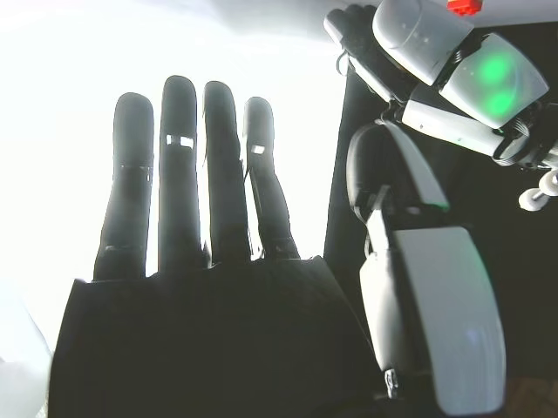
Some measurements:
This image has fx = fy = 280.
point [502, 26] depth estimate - 45 centimeters.
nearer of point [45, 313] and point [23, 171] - Point [23, 171].
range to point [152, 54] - 30 centimeters.
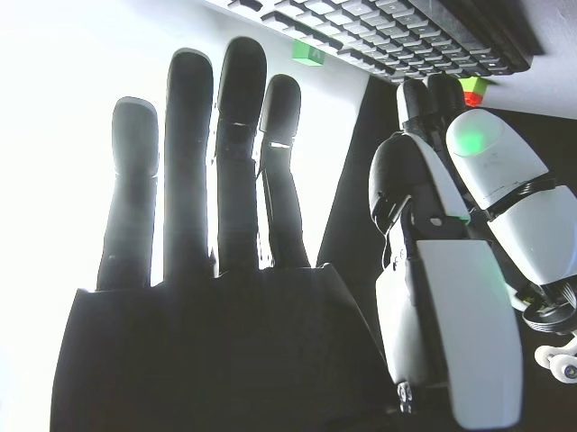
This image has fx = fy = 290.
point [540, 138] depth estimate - 48 centimeters.
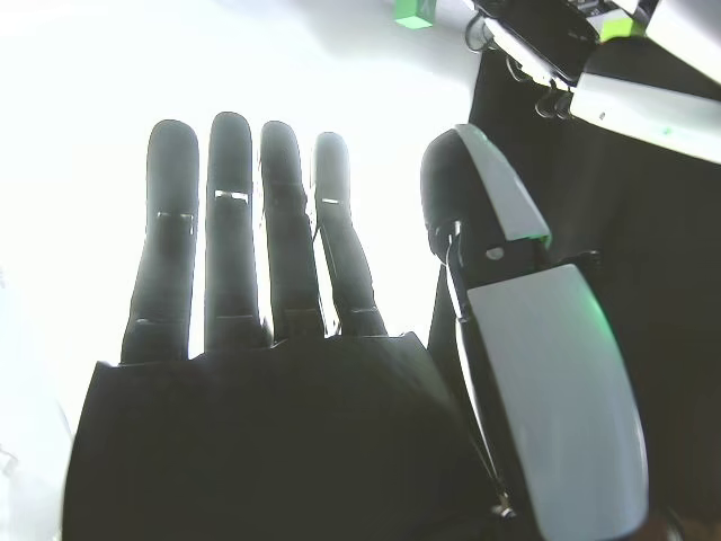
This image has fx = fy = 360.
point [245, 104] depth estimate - 33 centimeters.
